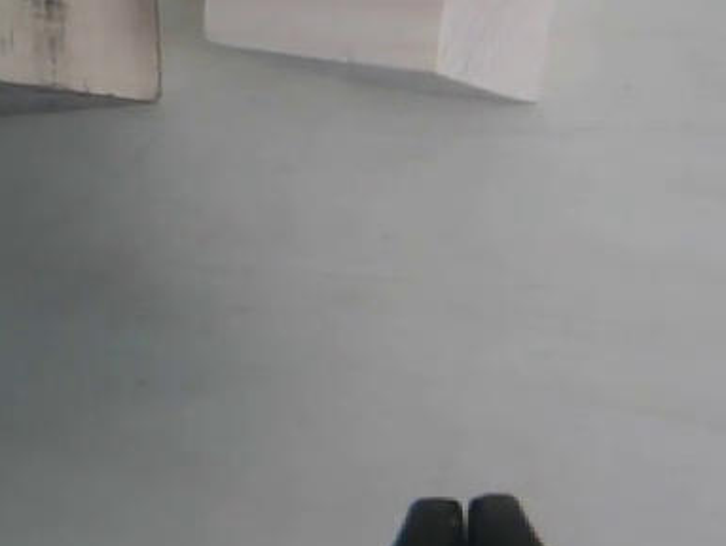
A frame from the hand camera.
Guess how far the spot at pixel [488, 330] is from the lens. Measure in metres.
0.208 m
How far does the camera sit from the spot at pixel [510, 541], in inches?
3.9 in
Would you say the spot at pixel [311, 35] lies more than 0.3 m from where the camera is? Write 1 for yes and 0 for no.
0
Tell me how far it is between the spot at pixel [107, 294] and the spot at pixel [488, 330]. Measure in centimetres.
11.5 cm
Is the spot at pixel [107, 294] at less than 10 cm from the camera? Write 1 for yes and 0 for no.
0
